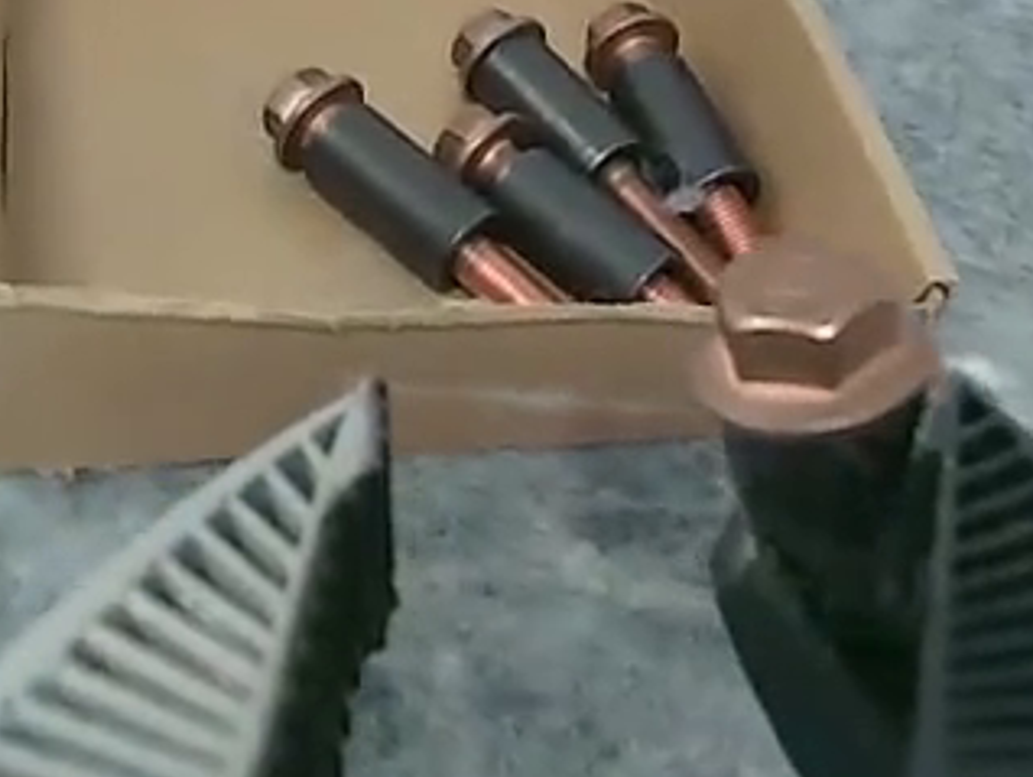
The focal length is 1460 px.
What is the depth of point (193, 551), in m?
0.10
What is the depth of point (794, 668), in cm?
12.1
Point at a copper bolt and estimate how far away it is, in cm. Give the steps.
Pixel: (823, 346)
Edge pixels: (718, 317), (931, 385)
Size in the image = sqrt((931 - 718)^2 + (385 - 317)^2) = 224 px
Actual size: about 1.8 cm
Depth = focal length * actual size / size in the image = 1460 * 1.8 / 224 = 11.7 cm
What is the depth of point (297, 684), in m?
0.09
